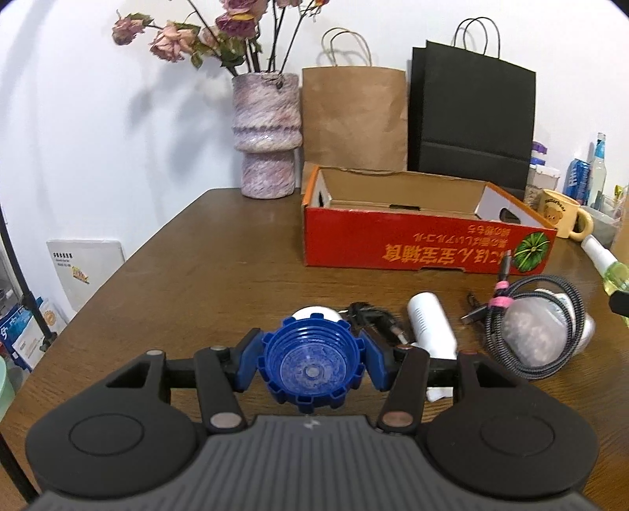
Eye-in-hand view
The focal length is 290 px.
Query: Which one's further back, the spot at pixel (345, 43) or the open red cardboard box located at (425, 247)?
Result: The spot at pixel (345, 43) is further away.
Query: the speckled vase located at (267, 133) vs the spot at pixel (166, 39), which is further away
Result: Farther: the speckled vase located at (267, 133)
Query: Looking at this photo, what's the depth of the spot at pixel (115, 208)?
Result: It's roughly 707 millimeters from the lens.
